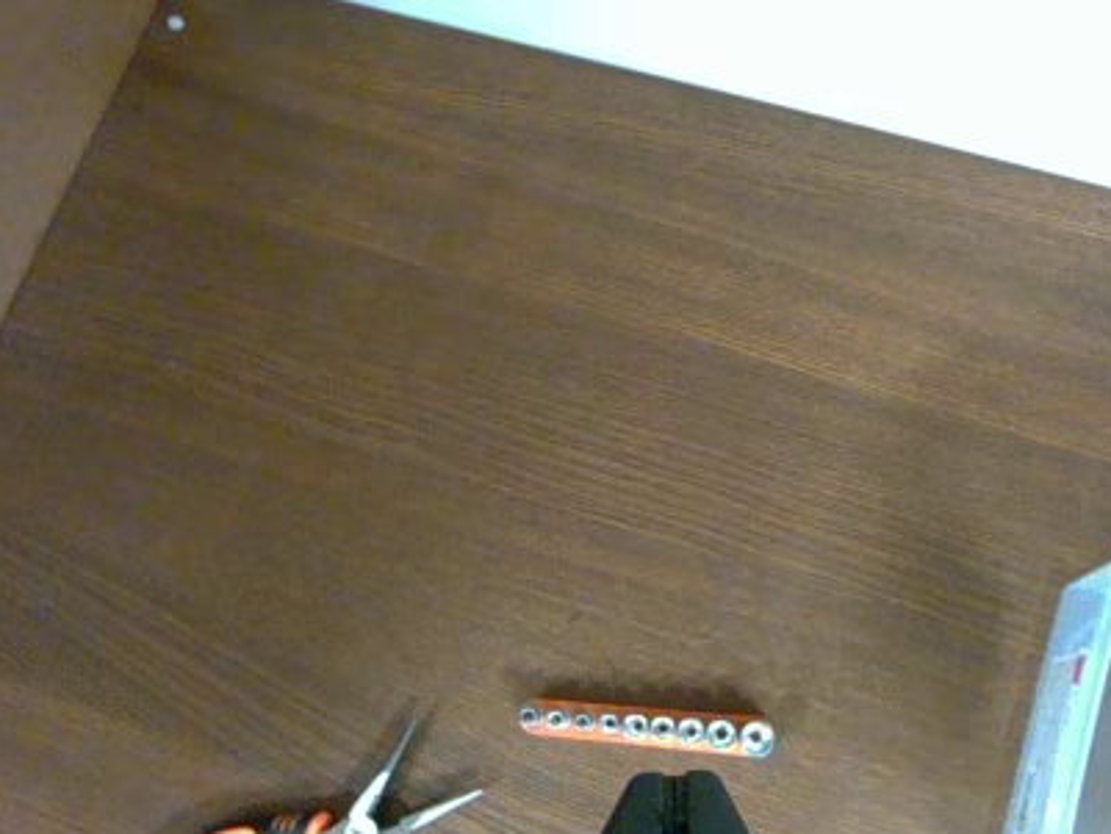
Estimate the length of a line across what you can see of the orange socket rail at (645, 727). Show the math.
True size ≈ 12.2 cm
Edge pixels: (518, 718), (773, 737)
Size in the image = √((773 − 518)² + (737 − 718)²) = 256 px
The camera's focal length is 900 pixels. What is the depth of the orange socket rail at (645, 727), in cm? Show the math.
Depth = focal length × true size / size in the image = 900 × 12.2 / 256 = 42.9 cm
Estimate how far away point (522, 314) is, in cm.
48.8
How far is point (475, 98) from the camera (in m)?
0.518
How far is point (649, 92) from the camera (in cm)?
51.2
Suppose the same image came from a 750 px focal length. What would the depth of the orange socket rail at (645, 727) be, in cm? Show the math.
Depth = focal length × true size / size in the image = 750 × 12.2 / 256 = 35.7 cm
